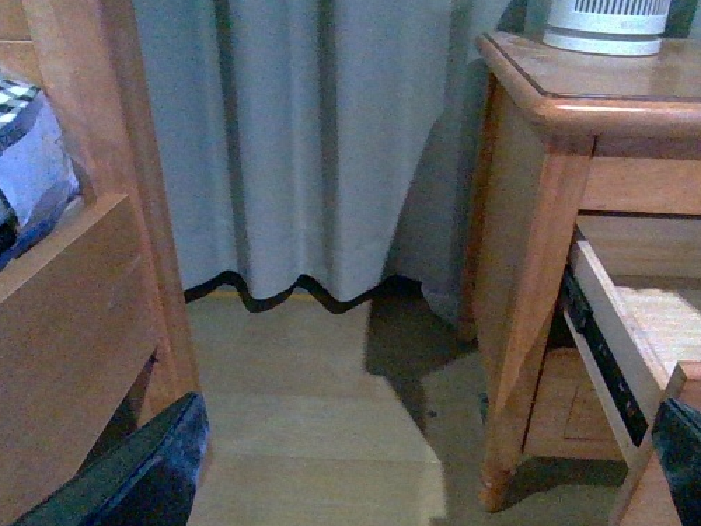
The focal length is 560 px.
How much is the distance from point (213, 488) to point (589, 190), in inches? About 21.4 in
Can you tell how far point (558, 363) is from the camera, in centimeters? About 53.3 cm
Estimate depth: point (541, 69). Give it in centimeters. About 50.7 cm
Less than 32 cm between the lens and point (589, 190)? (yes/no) No
